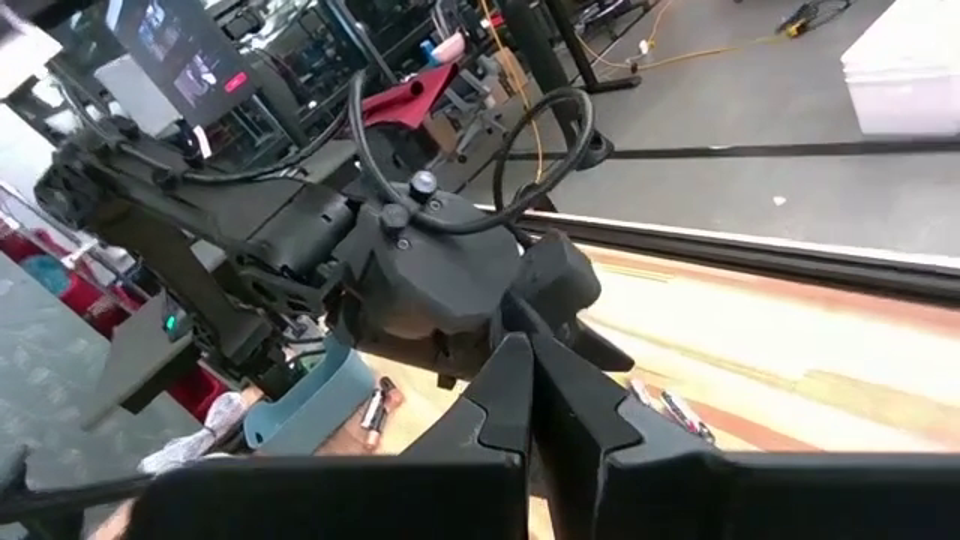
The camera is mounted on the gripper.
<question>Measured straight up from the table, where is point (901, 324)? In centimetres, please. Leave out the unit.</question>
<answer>0.0</answer>
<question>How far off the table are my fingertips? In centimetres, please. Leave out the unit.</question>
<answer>25.4</answer>
